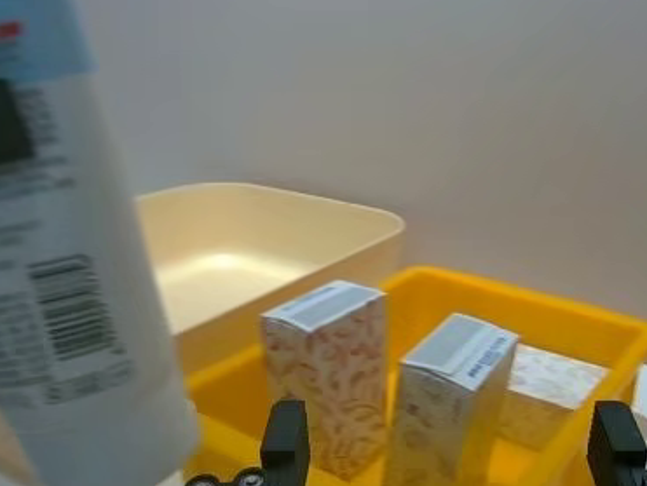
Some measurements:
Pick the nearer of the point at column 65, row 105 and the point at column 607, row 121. It looks like the point at column 65, row 105 is nearer.
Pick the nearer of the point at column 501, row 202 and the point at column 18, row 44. It looks like the point at column 18, row 44 is nearer.
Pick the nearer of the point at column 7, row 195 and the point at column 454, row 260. It looks like the point at column 7, row 195 is nearer.
